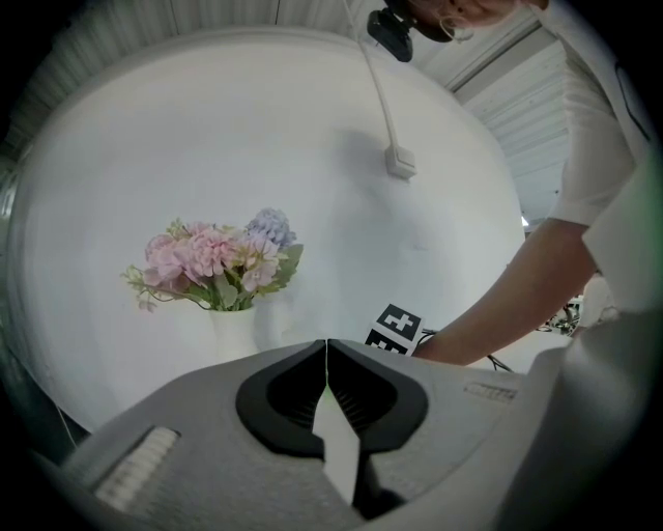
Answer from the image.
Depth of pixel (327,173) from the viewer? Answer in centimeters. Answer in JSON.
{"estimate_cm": 36.7}
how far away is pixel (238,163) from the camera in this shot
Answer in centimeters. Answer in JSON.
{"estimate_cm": 30.7}
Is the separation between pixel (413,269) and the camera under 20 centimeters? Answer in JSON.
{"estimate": false}
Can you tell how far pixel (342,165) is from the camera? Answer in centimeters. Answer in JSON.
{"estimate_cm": 37.9}
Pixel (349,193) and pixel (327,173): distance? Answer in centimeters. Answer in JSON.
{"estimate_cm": 7.5}
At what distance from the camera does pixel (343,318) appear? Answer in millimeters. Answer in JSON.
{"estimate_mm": 364}
